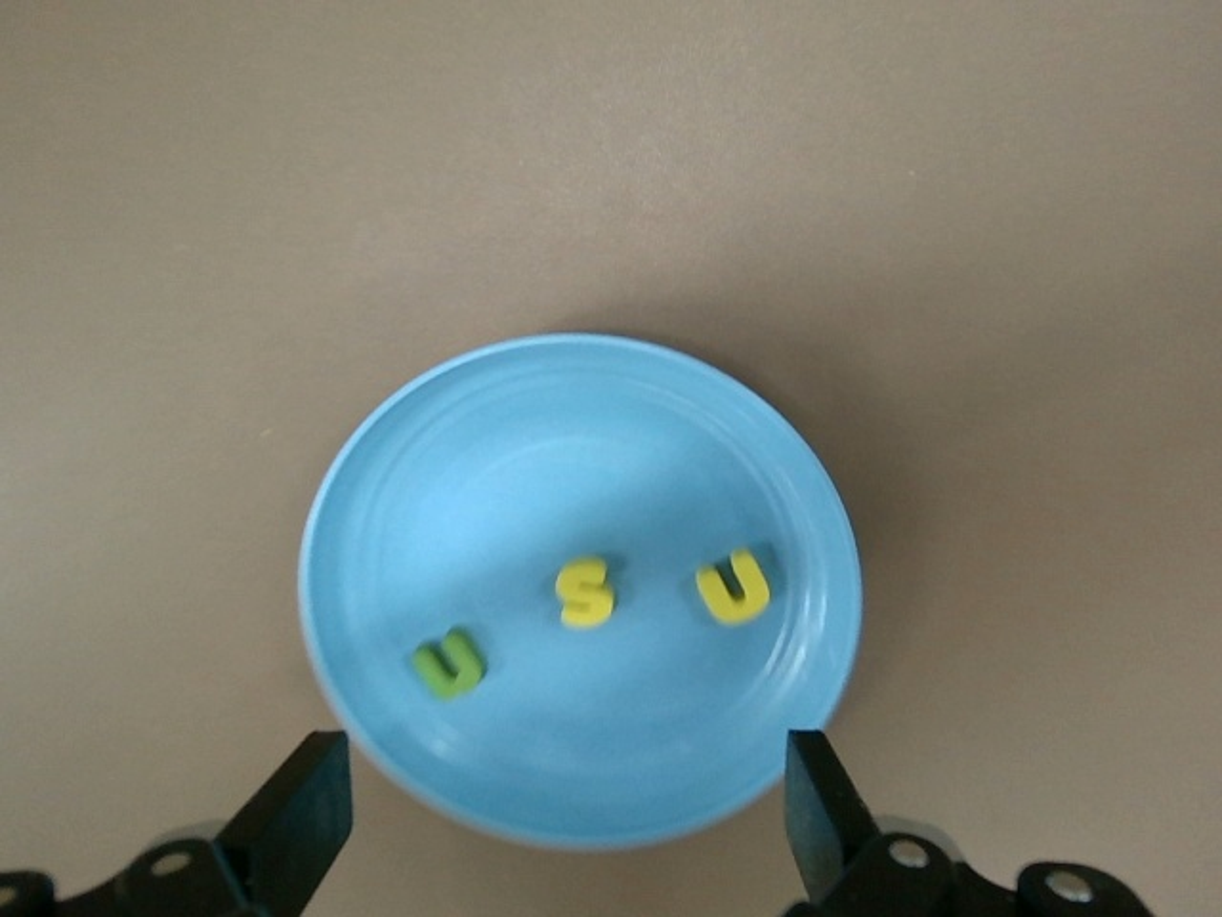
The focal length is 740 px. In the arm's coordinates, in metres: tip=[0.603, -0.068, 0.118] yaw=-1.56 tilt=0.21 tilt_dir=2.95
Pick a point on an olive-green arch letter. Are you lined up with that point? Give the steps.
Olive-green arch letter: at (449, 665)
Where the gripper would land: (601, 544)
Gap right in the image ≈ -0.061 m
Gap up in the image ≈ -0.049 m
Image right, in the arm's axes = (cos(yaw), sin(yaw)) = (cos(-1.56), sin(-1.56)) = (0.011, -1.000)
Image up, in the arm's axes = (-sin(yaw), cos(yaw)) = (1.000, 0.011)
Move = gap right × image right + gap up × image up = -0.061 × (0.011, -1.000) + (-0.049) × (1.000, 0.011) = (-0.050, 0.060) m
Target = tip + move = (0.603, -0.068) + (-0.050, 0.060) = (0.553, -0.008) m
Distance to move = √((-0.050)² + 0.060²) = 0.078 m
Lined up (within 0.02 m)? 0.078 ≥ 0.02, so no
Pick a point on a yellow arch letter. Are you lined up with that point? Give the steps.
Yellow arch letter: at (736, 587)
Where the gripper would land: (601, 544)
Gap right in the image ≈ 0.050 m
Gap up in the image ≈ -0.017 m
Image right, in the arm's axes = (cos(yaw), sin(yaw)) = (cos(-1.56), sin(-1.56)) = (0.011, -1.000)
Image up, in the arm's axes = (-sin(yaw), cos(yaw)) = (1.000, 0.011)
Move = gap right × image right + gap up × image up = 0.050 × (0.011, -1.000) + (-0.017) × (1.000, 0.011) = (-0.016, -0.050) m
Target = tip + move = (0.603, -0.068) + (-0.016, -0.050) = (0.587, -0.118) m
Distance to move = √((-0.016)² + (-0.050)²) = 0.052 m
Lined up (within 0.02 m)? 0.052 ≥ 0.02, so no
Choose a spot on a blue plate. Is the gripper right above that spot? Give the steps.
Blue plate: at (575, 480)
Where the gripper would land: (601, 544)
Gap right in the image ≈ -0.009 m
Gap up in the image ≈ 0.025 m
Image right, in the arm's axes = (cos(yaw), sin(yaw)) = (cos(-1.56), sin(-1.56)) = (0.011, -1.000)
Image up, in the arm's axes = (-sin(yaw), cos(yaw)) = (1.000, 0.011)
Move = gap right × image right + gap up × image up = -0.009 × (0.011, -1.000) + 0.025 × (1.000, 0.011) = (0.025, 0.009) m
Target = tip + move = (0.603, -0.068) + (0.025, 0.009) = (0.628, -0.059) m
Distance to move = √(0.025² + 0.009²) = 0.027 m
Lined up (within 0.02 m)? 0.027 ≥ 0.02, so no
